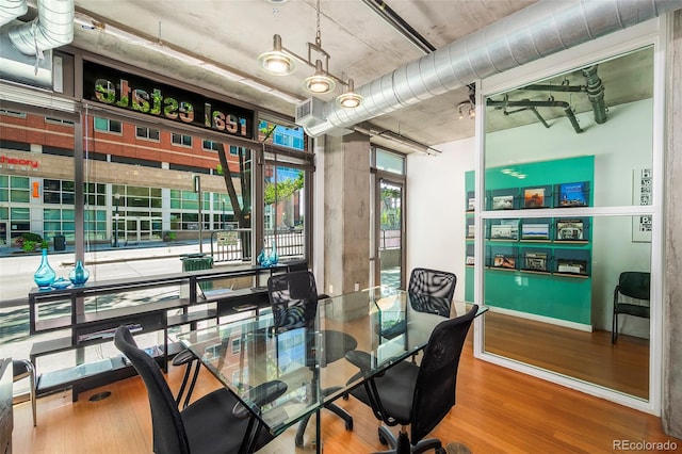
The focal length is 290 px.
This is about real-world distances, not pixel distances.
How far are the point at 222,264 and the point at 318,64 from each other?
2808 mm

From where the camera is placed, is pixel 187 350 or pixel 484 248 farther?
pixel 484 248

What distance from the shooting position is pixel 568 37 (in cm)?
193

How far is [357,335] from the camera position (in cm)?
241

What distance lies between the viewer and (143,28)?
2.54 meters

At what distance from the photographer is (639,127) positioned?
258 cm

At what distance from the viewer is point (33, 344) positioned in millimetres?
2443

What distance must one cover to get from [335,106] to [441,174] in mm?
3236

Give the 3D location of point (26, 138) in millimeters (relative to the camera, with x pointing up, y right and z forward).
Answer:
(784, -2775, 2539)

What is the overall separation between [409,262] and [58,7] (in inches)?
240

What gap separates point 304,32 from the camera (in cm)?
261

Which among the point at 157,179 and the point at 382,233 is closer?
the point at 157,179

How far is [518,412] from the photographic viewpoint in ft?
7.62

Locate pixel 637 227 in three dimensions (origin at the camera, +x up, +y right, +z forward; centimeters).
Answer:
(-1, 283, 274)

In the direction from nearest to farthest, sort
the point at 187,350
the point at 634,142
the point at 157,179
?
the point at 187,350, the point at 634,142, the point at 157,179

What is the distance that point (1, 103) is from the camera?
94.0 inches

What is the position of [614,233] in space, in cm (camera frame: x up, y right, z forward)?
(-7, 295, 311)

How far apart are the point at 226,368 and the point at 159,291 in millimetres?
2164

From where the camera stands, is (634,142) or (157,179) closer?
(634,142)

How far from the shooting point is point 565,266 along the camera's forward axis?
146 inches

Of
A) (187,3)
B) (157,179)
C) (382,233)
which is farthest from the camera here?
(382,233)

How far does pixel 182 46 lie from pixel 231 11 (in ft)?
2.59

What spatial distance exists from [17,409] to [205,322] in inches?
66.0
